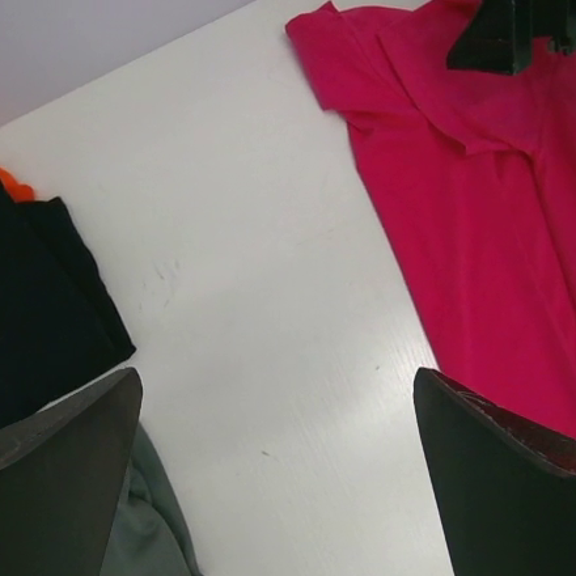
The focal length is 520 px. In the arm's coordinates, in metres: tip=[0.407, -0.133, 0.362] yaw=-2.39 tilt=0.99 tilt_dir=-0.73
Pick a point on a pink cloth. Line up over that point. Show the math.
Pink cloth: pixel (543, 312)
Where the gripper would land: (328, 374)
Offset right in the image ≈ 0.193 m
Offset up in the image ≈ 0.055 m
Image right, in the arm's axes = (cos(yaw), sin(yaw)) = (cos(-2.39), sin(-2.39)) = (-0.731, -0.683)
Image up, in the arm's axes = (-sin(yaw), cos(yaw)) = (0.683, -0.731)
Move = offset right · image right + offset up · image up = 0.193 · (-0.731, -0.683) + 0.055 · (0.683, -0.731) = (-0.104, -0.172) m
New position = tip + move = (0.407, -0.133) + (-0.104, -0.172) = (0.303, -0.305) m
Length of the move = √((-0.104)² + (-0.172)²) = 0.201 m
Lined up already (within 0.02 m)? 0.201 ≥ 0.02, so no
